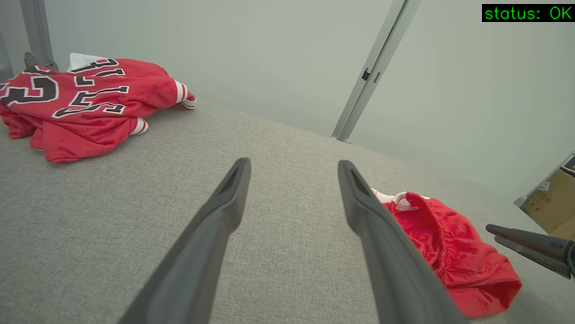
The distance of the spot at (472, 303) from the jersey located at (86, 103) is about 47.0 centimeters.
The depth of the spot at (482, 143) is 75.4 centimeters.
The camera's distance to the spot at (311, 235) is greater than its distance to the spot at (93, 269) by 8.4 centimeters.
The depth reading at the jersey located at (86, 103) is 24.0 centimeters.
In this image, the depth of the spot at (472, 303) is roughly 21.1 centimeters.
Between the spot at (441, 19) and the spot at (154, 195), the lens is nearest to the spot at (154, 195).
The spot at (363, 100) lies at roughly 70.7 centimeters from the camera.
